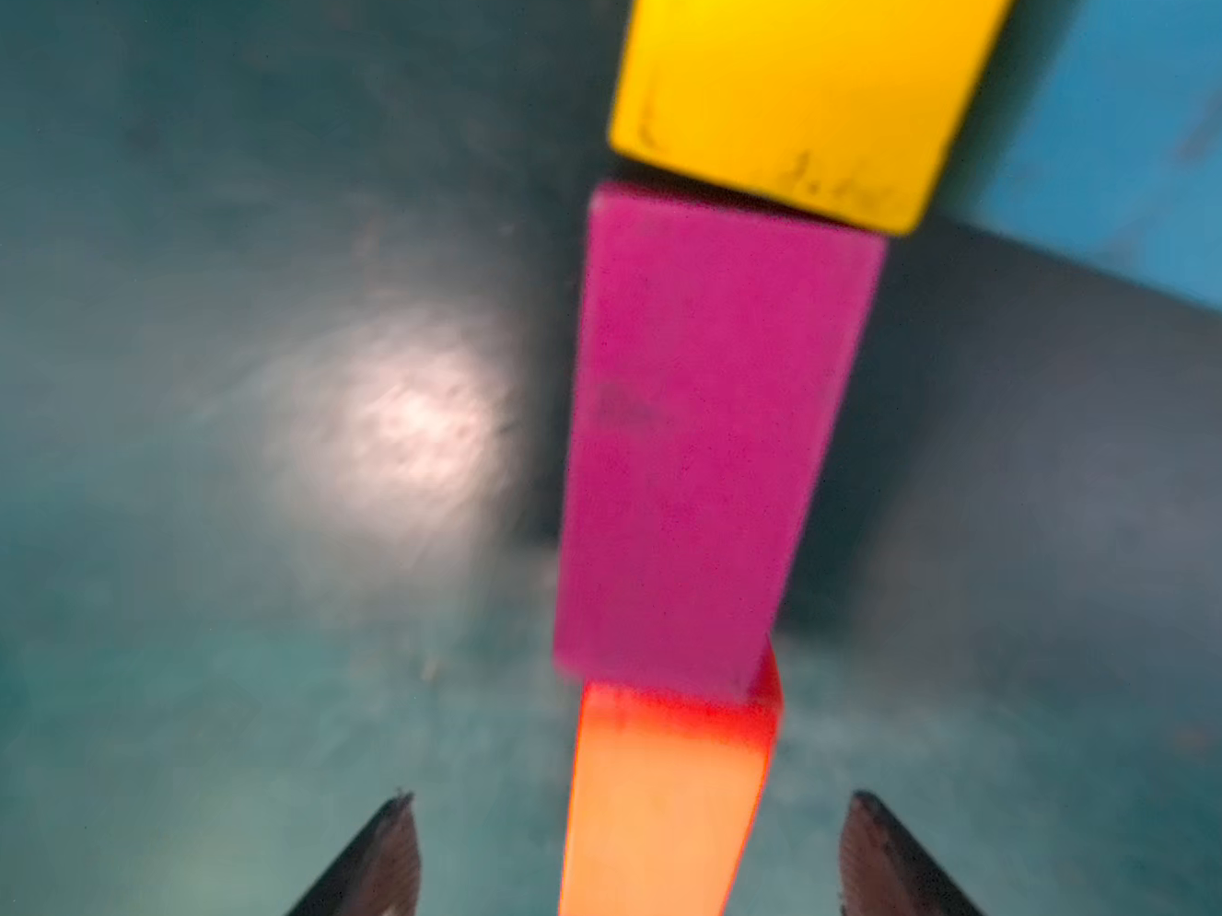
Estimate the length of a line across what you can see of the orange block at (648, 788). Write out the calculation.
Physical size ≈ 3.1 cm
Edge pixels: (574, 780), (758, 802)
Apparent size = sqrt((758 - 574)^2 + (802 - 780)^2) = 185 px
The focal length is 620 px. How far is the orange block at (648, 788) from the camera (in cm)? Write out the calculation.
Depth = focal length * physical size / apparent size = 620 * 3.1 / 185 = 10.4 cm
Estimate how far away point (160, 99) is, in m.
0.075
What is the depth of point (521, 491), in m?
0.096
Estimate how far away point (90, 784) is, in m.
0.138
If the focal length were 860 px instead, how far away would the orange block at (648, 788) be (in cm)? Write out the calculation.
Depth = focal length * physical size / apparent size = 860 * 3.1 / 185 = 14.4 cm
